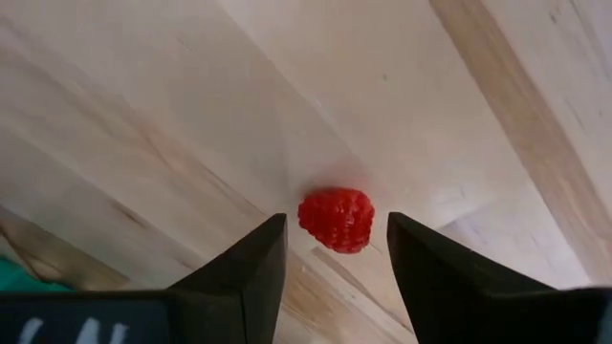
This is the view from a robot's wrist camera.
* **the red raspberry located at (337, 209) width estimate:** 0.027 m
